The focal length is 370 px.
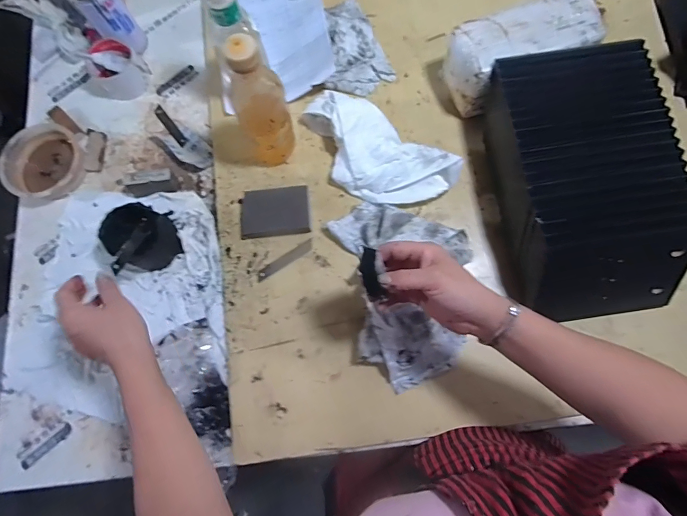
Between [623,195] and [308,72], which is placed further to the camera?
[308,72]

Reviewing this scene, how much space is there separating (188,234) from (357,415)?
1.230ft

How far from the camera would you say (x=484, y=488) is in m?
0.304

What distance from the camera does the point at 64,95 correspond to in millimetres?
673

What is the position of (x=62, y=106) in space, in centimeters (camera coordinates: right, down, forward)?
(-49.0, -26.4, 65.1)

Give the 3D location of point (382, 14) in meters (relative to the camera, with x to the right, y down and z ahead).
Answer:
(0.070, -0.433, 0.663)

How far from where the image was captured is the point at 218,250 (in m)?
0.580

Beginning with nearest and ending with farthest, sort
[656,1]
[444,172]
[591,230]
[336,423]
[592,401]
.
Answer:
[592,401] → [591,230] → [336,423] → [444,172] → [656,1]

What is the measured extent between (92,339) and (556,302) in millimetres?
580

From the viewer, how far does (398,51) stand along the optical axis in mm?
653

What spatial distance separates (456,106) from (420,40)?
0.490ft

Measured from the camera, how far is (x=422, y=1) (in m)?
0.686

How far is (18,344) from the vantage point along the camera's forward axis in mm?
574

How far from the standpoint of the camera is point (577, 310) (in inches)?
21.02

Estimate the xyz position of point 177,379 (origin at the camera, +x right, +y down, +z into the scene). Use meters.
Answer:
(-0.237, 0.172, 0.530)

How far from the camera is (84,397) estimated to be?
0.548 m

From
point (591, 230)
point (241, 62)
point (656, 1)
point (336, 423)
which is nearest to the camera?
point (241, 62)

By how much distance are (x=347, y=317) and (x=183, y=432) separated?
251mm

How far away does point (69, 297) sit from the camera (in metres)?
0.423

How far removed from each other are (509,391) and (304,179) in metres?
0.431

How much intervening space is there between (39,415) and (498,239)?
2.385 ft

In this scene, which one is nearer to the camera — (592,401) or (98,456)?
(592,401)

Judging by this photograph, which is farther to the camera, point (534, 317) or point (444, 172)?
point (444, 172)
